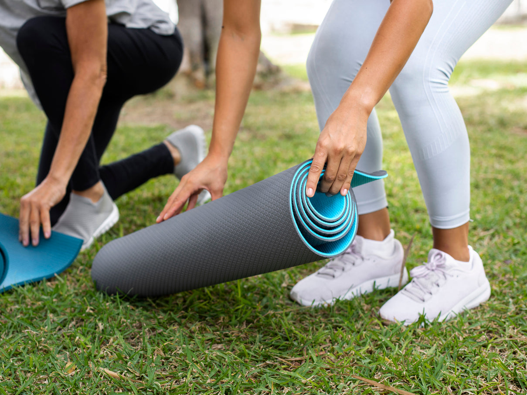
please estimate depth for the black leggings located at 122,84
[m] Round it. Around 1.8 m.
The surface at 136,13 vs the white sneaker located at 354,273, which is nearer the lens? The white sneaker located at 354,273.
What's the z-distance of the surface at 117,256 from the camera (m)? Round it. Around 1.4 m.
Please determine how far apart the black leggings located at 122,84 and the white sneaker located at 354,273 are. [m] Round it. Around 0.7 m.
what is distance of the white athletic shoe with purple laces located at 439,290 to the camera
[m] Round it. Around 1.4 m.
Let me know the depth of the surface at 249,265. [m] Round it. Around 1.3 m.
How far does the white athletic shoe with purple laces located at 439,290 sit from the surface at 192,276 (m)? Round it. Around 0.5 m.
camera to the surface at 192,276 distance pls
[m] Round it. Around 1.4 m.
